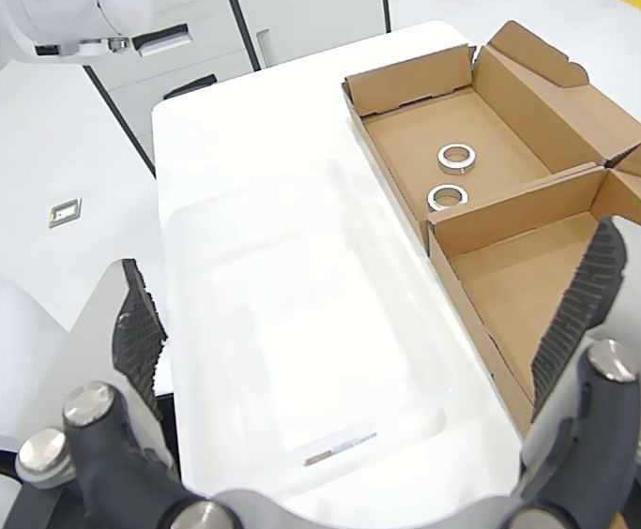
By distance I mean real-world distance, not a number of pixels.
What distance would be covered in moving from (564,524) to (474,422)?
371 millimetres

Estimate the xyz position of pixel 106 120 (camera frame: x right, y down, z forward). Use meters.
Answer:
(-0.985, -0.663, 2.144)

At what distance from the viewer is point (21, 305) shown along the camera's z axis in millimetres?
490

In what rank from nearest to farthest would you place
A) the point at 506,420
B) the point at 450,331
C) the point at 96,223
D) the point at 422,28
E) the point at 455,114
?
1. the point at 506,420
2. the point at 450,331
3. the point at 455,114
4. the point at 422,28
5. the point at 96,223

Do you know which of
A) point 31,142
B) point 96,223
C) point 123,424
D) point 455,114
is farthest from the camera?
point 31,142

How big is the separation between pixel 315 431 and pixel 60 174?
1935 millimetres

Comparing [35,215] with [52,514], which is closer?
[52,514]

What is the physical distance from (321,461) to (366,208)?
30.2 cm

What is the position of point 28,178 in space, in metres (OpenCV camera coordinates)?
(-1.223, -0.365, 2.005)

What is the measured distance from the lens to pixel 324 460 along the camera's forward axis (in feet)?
1.352

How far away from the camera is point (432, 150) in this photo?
0.621 meters

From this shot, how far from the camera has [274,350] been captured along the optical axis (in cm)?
48.8

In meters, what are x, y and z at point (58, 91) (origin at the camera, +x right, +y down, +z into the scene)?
(-1.361, -0.900, 2.428)

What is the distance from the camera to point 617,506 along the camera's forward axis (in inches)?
2.39

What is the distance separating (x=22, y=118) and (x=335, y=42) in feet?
6.337

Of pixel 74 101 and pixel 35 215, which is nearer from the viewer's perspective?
pixel 35 215

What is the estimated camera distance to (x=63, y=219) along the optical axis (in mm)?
1777

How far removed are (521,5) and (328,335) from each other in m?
2.374

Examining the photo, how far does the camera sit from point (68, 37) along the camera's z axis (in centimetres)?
39.7

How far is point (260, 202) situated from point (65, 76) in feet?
8.140

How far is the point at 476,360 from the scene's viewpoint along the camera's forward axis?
429 millimetres

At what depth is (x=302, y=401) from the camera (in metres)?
0.448

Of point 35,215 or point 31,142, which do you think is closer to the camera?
point 35,215
